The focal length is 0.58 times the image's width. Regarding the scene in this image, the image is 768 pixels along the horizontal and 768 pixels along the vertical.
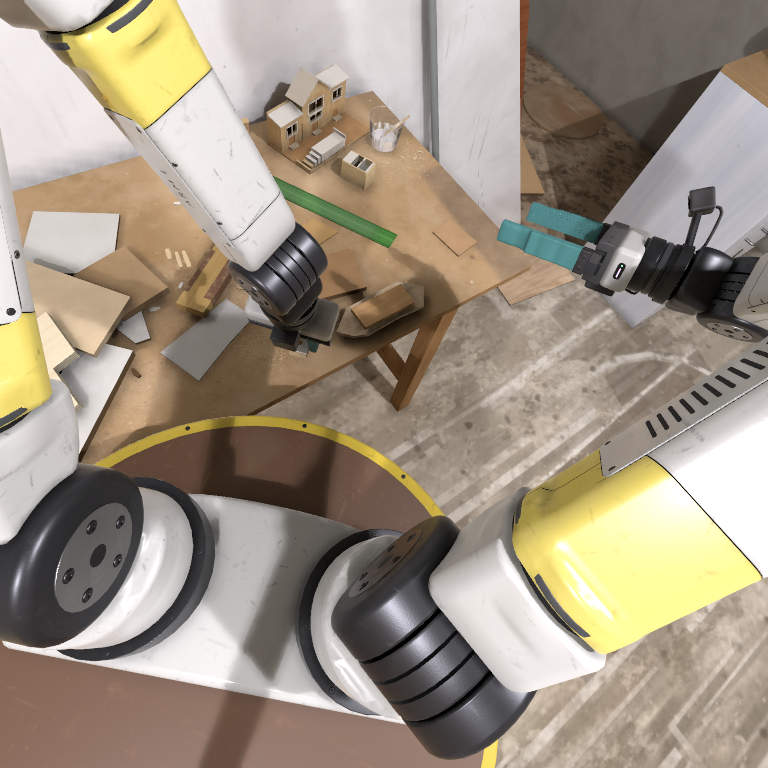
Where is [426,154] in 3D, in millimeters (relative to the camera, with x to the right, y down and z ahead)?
(97, -524, 1049)

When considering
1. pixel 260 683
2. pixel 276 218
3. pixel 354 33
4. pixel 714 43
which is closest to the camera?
pixel 276 218

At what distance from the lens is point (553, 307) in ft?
6.335

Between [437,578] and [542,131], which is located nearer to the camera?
[437,578]

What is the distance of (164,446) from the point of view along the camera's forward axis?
567 millimetres

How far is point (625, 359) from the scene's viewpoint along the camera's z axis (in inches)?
73.66

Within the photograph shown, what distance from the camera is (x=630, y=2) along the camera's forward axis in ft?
7.415

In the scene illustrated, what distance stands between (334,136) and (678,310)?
30.85 inches

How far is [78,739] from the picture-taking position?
0.438 meters

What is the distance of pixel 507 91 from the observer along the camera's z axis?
1.428 meters

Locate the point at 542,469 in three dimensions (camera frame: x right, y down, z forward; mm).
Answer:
(555, 299, 1608)

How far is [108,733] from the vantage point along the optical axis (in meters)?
0.443

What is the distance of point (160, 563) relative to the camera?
390 millimetres

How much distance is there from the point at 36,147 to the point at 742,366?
3.565 feet

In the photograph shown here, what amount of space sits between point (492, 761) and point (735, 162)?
1.684 meters

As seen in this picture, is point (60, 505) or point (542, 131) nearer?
point (60, 505)

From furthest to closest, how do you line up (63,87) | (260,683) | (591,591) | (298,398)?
1. (298,398)
2. (63,87)
3. (260,683)
4. (591,591)

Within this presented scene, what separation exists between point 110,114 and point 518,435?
5.073 feet

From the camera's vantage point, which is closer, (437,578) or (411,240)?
(437,578)

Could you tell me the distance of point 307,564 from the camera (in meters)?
0.491

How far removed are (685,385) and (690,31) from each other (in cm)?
166.5

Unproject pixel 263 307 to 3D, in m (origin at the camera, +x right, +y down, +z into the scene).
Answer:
(-0.134, -0.085, 0.510)

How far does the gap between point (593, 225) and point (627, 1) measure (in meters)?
2.543
